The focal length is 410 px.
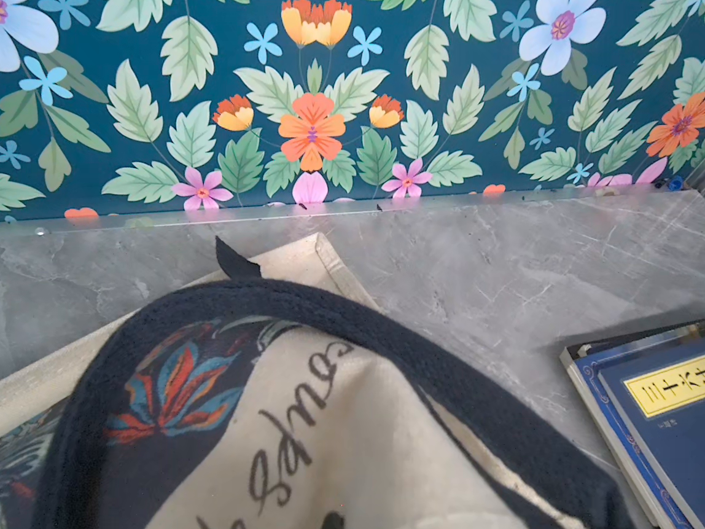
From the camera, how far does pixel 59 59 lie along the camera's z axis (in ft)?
1.181

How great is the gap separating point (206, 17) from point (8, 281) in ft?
0.939

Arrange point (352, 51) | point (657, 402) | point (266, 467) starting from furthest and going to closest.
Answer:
point (352, 51), point (657, 402), point (266, 467)

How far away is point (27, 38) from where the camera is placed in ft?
1.132

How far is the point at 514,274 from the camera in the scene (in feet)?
1.515

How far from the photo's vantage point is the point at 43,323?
1.185ft

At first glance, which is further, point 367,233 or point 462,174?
point 462,174

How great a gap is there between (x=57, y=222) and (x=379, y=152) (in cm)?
35.6

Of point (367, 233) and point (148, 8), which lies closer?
point (148, 8)

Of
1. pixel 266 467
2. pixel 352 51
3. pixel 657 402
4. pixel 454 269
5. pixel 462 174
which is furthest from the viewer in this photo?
pixel 462 174

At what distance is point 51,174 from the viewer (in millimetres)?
423

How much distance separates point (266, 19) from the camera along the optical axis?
0.373 m

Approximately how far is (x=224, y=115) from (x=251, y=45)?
0.229ft

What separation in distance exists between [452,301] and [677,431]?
21.0 cm

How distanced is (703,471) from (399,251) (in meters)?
0.313

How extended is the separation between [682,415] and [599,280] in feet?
0.585

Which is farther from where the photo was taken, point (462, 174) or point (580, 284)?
point (462, 174)

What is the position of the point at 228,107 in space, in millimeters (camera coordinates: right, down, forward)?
(-122, -142, 418)

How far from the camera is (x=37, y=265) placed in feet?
1.308

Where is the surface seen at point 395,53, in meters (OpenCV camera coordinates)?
(0.041, -0.189, 0.416)

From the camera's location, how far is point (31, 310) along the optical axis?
14.48 inches

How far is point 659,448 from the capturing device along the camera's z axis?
0.998ft

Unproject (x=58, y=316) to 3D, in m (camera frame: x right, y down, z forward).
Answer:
(-0.261, 0.045, 0.366)
